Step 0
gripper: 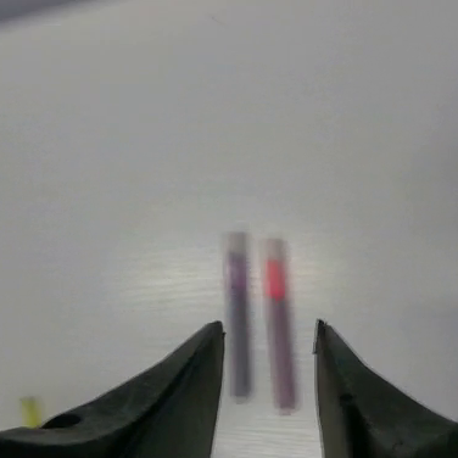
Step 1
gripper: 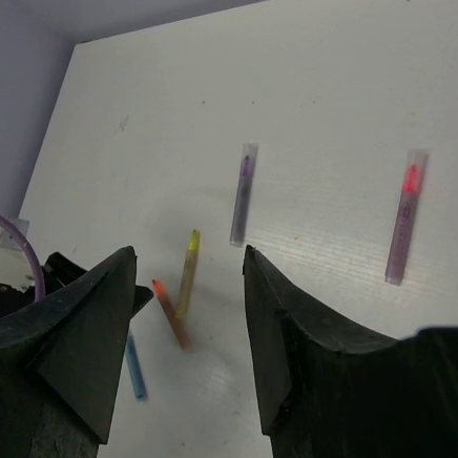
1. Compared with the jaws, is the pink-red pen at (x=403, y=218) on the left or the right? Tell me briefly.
The pink-red pen at (x=403, y=218) lies to the gripper's right.
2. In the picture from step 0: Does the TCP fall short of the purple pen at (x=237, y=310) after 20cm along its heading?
nope
